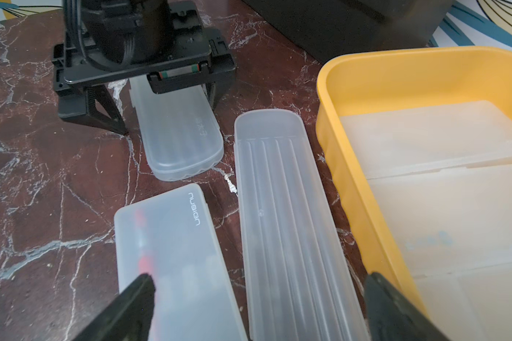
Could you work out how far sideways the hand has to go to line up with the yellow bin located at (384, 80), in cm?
13.4 cm to the right
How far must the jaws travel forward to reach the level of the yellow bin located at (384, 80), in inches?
approx. 8.0 in
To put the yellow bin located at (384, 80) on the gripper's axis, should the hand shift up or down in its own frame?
up
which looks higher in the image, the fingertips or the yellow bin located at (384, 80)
the yellow bin located at (384, 80)
